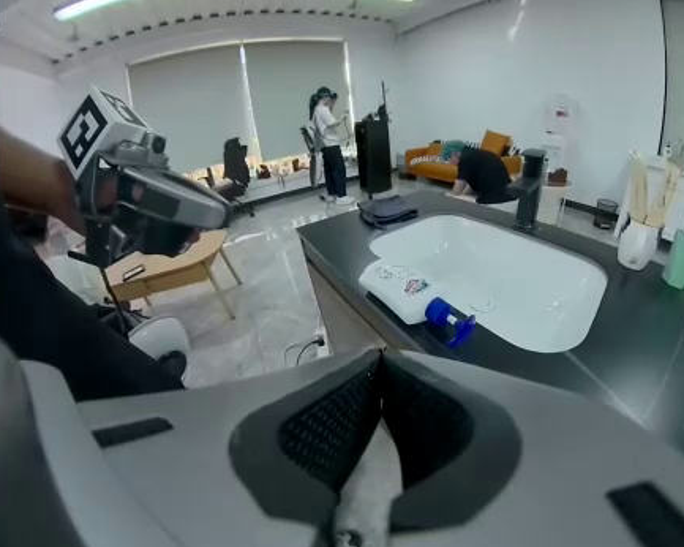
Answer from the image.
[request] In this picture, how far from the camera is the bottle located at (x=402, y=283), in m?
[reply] Around 0.306 m.
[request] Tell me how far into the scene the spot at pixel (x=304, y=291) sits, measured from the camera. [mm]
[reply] Around 1669 mm.
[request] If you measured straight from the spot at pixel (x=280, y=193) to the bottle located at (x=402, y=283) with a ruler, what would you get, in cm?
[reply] Around 379.8 cm.
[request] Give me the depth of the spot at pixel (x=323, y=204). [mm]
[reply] Around 3241 mm.
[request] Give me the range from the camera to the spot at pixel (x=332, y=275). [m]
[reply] Around 0.472 m.
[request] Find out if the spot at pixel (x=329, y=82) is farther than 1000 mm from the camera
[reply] Yes.
